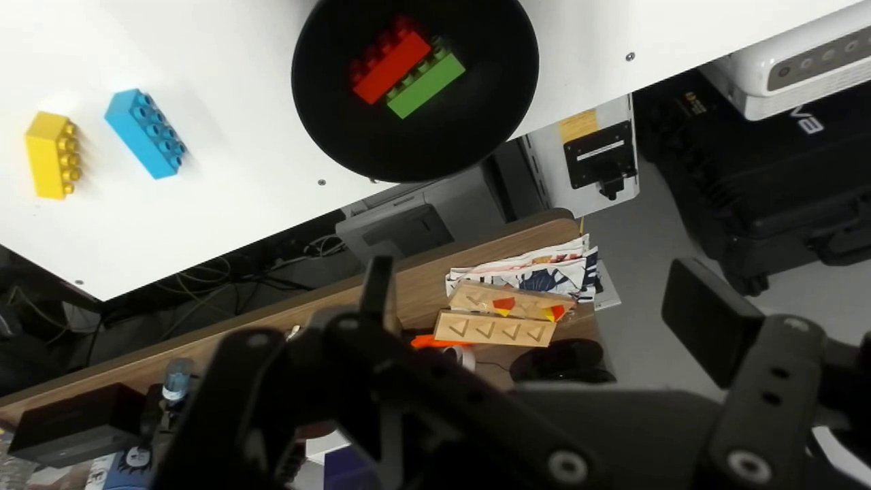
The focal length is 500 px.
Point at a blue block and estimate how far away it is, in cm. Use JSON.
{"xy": [145, 137], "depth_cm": 38.1}
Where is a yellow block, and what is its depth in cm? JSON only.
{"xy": [47, 156], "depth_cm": 38.1}
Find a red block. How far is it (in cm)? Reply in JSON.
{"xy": [391, 69], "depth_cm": 36.4}
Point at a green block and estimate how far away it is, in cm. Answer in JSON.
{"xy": [427, 85], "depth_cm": 38.0}
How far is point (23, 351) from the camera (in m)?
1.132
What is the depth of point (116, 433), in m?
0.833
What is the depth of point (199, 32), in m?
0.359
